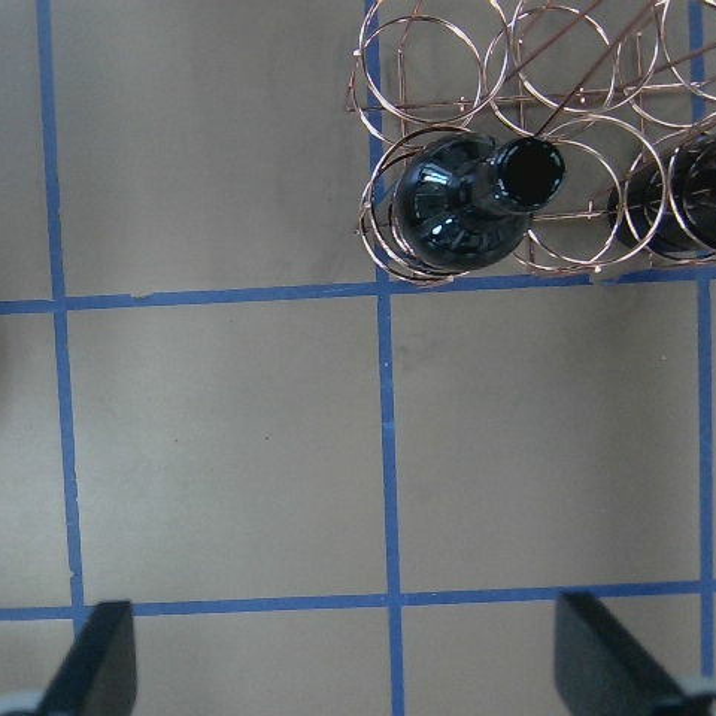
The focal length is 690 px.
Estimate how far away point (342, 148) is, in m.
0.51
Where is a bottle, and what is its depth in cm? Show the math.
Position in the image: (469, 194)
Edges: (420, 154), (525, 230)
Apparent size = √((525 − 420)² + (230 − 154)²) = 130 px
Physical size ≈ 6.5 cm
Distance from the camera = focal length × physical size ÷ apparent size = 690 × 6.5 ÷ 130 = 34.5 cm
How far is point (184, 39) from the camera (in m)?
0.51
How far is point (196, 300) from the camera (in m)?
0.52
